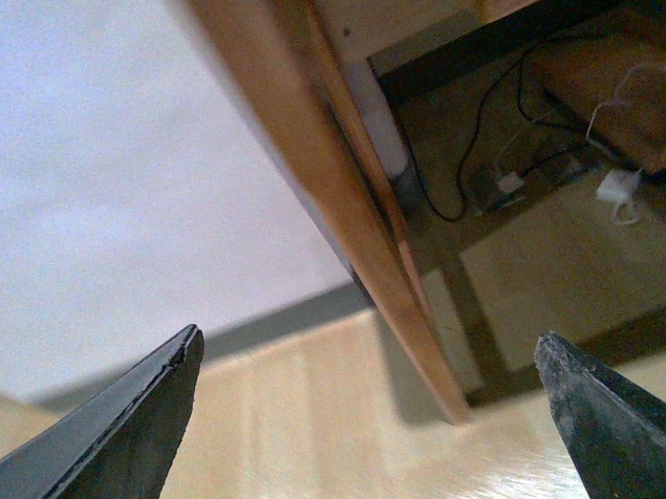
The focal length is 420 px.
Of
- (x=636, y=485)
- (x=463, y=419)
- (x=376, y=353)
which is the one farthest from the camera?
(x=376, y=353)

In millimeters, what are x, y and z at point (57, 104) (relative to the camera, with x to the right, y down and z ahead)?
(-332, -175, 500)

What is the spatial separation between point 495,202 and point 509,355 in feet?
1.12

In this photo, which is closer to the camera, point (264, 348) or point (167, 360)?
point (167, 360)

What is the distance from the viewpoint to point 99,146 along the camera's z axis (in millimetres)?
546

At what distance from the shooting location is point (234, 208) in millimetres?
653

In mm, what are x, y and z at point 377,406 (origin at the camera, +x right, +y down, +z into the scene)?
(81, 289, 767)

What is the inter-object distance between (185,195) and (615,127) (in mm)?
789

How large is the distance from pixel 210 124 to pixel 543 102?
860mm

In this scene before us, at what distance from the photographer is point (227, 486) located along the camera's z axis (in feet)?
2.60

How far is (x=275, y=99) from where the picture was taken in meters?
0.23

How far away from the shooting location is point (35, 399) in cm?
95.8

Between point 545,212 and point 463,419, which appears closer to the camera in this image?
point 463,419

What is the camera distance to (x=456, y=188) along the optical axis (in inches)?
38.98

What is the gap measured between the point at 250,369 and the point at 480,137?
79.3 centimetres

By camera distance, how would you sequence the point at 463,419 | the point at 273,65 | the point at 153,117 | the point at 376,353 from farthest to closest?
the point at 376,353 > the point at 463,419 > the point at 153,117 > the point at 273,65

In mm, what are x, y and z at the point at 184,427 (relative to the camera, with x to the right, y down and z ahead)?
(-32, 39, 90)

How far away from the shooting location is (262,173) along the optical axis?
2.027ft

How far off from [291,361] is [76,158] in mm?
560

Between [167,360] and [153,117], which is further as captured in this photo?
[153,117]

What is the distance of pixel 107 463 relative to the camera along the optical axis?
6.5cm

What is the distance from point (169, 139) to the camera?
1.828 feet
